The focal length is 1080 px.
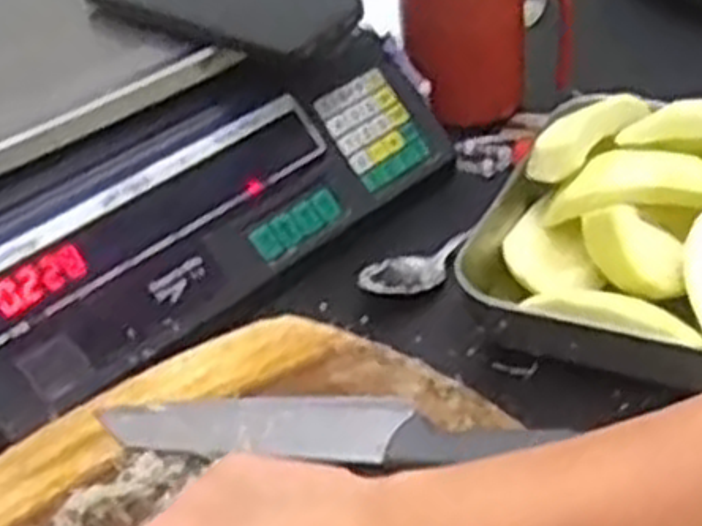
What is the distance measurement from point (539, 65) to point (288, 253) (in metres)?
0.366

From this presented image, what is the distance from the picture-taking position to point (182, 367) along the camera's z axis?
576 mm

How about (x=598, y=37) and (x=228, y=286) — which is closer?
(x=228, y=286)

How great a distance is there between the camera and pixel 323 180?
673 mm

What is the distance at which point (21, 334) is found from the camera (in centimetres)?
56.7

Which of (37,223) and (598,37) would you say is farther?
(598,37)

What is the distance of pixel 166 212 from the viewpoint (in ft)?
2.052

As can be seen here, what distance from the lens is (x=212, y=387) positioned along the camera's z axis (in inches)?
22.17

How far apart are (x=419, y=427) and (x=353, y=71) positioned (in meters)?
0.280

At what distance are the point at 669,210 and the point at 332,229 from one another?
0.672ft

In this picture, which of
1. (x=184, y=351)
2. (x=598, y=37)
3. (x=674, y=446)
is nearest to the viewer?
(x=674, y=446)

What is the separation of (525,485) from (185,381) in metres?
0.273

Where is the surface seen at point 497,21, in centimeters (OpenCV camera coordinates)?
(10.2, -16.6, 75.9)

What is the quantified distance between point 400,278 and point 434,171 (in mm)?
115

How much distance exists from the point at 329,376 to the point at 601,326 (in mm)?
142

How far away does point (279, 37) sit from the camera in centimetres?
64.9

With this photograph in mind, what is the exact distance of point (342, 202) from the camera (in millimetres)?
677

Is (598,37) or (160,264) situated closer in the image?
(160,264)

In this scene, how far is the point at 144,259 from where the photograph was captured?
60.9cm

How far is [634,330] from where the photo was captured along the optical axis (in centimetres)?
52.2

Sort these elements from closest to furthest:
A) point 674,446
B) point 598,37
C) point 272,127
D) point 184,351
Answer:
point 674,446 → point 184,351 → point 272,127 → point 598,37

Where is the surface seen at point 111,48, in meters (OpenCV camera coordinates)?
(-0.141, -0.127, 0.686)

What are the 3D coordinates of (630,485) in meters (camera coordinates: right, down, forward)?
(0.087, 0.069, 0.325)
